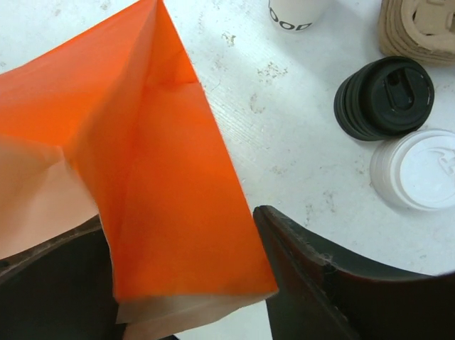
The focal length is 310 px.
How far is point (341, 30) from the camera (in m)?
0.39
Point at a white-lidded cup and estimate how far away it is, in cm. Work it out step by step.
Pixel: (426, 169)
Edges: (412, 133), (440, 209)
Apparent size = √((440 - 412)² + (209 - 133)²) = 81 px
Actual size ≈ 8.7 cm
Distance from the camera = focal length × actual size / apparent size = 310 × 8.7 / 81 = 33.3 cm
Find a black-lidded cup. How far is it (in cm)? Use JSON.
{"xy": [384, 96], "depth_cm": 32.0}
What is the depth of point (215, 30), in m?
0.40
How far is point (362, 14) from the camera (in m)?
0.39
